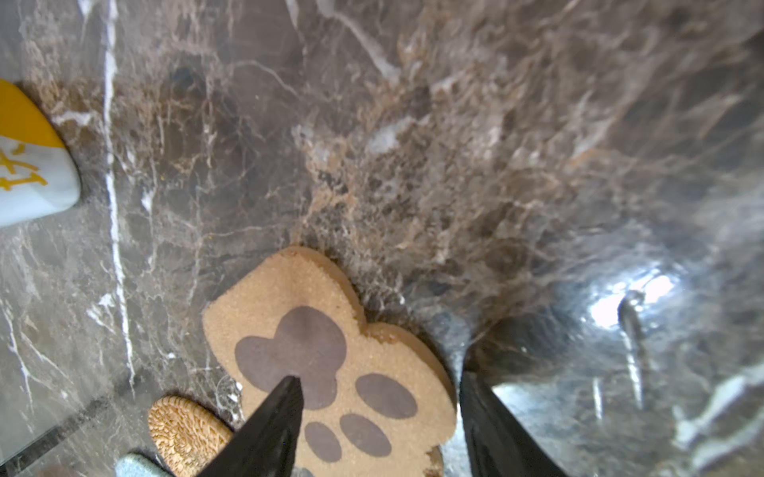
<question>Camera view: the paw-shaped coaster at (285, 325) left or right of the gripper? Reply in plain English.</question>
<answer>Looks like left.</answer>
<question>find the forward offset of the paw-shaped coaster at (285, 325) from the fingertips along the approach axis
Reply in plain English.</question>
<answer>0.021 m.</answer>
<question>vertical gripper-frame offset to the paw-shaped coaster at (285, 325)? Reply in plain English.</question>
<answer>Jog 0.008 m up.</answer>
